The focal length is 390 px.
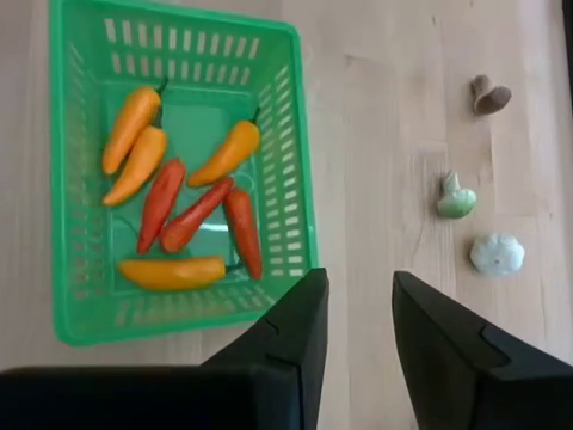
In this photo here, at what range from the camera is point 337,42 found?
0.282 meters

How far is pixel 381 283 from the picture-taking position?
268 millimetres

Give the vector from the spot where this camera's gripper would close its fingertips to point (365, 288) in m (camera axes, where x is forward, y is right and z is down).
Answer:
(0.156, 0.033, 0.031)

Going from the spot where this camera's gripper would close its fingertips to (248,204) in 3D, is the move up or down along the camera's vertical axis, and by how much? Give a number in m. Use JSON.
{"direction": "up", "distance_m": 0.025}

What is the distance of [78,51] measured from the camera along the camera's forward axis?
0.633 ft

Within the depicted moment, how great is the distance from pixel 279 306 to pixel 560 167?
37.3cm

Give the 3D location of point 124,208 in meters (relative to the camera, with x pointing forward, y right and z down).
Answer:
(0.223, -0.088, -0.004)

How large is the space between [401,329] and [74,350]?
0.186m

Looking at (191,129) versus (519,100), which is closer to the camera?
(191,129)

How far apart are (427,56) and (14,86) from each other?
0.916ft

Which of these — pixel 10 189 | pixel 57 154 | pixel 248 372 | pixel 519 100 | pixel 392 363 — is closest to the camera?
pixel 248 372

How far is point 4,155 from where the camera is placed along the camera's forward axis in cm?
21.2

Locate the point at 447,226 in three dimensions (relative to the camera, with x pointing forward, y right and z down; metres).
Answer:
(0.291, 0.126, 0.009)

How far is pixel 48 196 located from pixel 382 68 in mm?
235

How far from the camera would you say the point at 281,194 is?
0.731 feet

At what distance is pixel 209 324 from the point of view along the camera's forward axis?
0.580 feet

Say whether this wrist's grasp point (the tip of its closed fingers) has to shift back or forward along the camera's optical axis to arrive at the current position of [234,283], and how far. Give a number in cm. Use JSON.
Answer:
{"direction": "forward", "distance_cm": 12.4}

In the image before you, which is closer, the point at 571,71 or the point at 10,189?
the point at 10,189

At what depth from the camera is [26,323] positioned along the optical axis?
0.674ft

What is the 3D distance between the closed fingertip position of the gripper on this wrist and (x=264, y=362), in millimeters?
55

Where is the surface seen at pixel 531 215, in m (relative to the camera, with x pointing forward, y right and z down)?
(0.321, 0.217, 0.001)

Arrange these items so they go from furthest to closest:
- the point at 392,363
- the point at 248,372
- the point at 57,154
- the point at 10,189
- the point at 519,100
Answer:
1. the point at 519,100
2. the point at 392,363
3. the point at 10,189
4. the point at 57,154
5. the point at 248,372

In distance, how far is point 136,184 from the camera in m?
0.212

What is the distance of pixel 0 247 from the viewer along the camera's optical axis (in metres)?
0.206

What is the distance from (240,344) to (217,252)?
174 mm

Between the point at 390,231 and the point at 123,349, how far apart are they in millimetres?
183

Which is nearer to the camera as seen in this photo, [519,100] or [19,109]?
[19,109]
